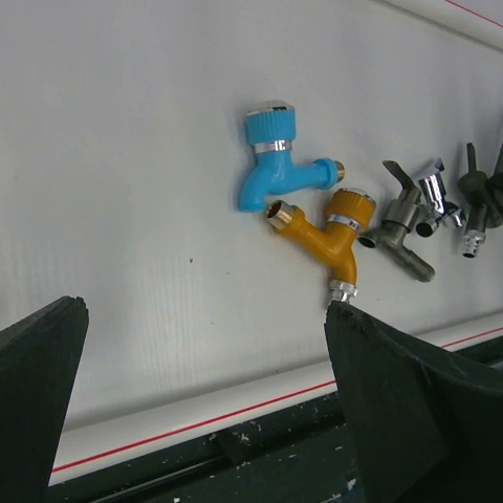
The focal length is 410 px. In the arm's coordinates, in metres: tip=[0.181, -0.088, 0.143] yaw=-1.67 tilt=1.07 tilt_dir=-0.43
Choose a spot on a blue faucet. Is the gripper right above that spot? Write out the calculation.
Blue faucet: pixel (271, 125)
Going straight down, the gripper lands at: (99, 300)
Error right in the picture ≈ 0.117 m
Error up in the picture ≈ 0.130 m
Picture right, in the arm's axes = (cos(yaw), sin(yaw)) = (cos(-1.67), sin(-1.67)) = (-0.099, -0.995)
Picture up, in the arm's axes = (-sin(yaw), cos(yaw)) = (0.995, -0.099)
Move = error right × picture right + error up × picture up = 0.117 × (-0.099, -0.995) + 0.130 × (0.995, -0.099) = (0.118, -0.129) m
New position = tip + move = (0.181, -0.088) + (0.118, -0.129) = (0.299, -0.217) m
Distance to move = √(0.118² + (-0.129)²) = 0.175 m
Lined up (within 0.02 m)? 0.175 ≥ 0.02, so no
